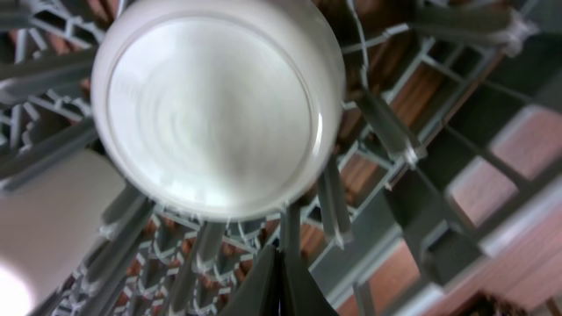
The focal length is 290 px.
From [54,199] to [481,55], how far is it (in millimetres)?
256

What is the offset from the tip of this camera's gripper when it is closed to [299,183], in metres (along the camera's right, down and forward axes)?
(0.009, -0.024, 0.026)

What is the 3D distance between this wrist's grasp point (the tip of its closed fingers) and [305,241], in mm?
166

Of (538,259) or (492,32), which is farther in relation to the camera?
(538,259)

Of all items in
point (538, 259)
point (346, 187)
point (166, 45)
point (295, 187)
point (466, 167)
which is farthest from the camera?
point (538, 259)

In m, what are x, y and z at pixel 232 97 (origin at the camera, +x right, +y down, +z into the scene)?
(-0.017, -0.021, 0.104)

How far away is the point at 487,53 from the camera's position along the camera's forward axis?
0.540ft

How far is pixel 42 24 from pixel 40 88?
79 mm

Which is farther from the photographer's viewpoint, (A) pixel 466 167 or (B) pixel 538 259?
(B) pixel 538 259

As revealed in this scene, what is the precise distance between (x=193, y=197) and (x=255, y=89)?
57 mm

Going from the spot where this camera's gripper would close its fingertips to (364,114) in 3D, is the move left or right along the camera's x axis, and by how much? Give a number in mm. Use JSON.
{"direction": "right", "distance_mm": 48}

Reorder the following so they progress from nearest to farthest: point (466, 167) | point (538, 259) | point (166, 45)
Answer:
point (166, 45) → point (466, 167) → point (538, 259)

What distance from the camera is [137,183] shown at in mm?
128

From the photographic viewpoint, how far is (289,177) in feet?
0.389

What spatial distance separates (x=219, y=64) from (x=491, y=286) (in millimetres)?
328

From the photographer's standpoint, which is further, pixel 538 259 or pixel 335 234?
pixel 538 259

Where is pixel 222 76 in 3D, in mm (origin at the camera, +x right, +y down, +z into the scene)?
(-20, -28, 100)

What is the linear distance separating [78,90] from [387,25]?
0.205m

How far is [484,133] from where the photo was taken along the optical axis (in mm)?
157

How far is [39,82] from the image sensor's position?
4.81 inches

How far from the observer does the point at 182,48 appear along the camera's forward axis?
0.096m

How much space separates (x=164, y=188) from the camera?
0.125 m

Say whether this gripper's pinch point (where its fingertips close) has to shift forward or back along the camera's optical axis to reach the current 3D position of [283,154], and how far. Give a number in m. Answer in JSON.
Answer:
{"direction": "forward", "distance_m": 0.019}

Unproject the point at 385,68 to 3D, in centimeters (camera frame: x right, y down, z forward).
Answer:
(6.9, -5.7, 18.2)

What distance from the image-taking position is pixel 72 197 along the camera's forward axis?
0.528 ft

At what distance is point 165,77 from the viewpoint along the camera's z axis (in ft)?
0.329

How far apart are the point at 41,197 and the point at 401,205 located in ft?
0.693
